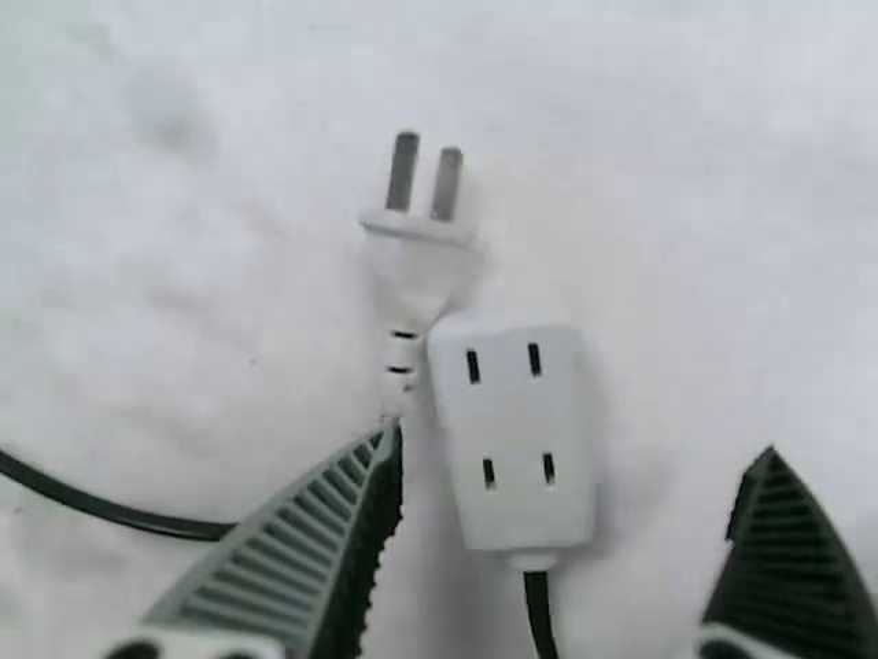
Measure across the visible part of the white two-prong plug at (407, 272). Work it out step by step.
Real size ≈ 2.2 cm
Endpoints: (373, 277), (467, 266)
Size in pixels = √((467 − 373)² + (277 − 266)²) = 95 px
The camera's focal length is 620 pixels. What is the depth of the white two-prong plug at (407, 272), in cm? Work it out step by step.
Depth = focal length × real size / size in pixels = 620 × 2.2 / 95 = 14.4 cm
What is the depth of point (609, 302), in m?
0.14
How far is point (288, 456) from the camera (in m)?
0.15
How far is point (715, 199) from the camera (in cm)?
13.3
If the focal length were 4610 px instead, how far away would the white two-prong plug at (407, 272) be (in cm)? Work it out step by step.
Depth = focal length × real size / size in pixels = 4610 × 2.2 / 95 = 106.8 cm
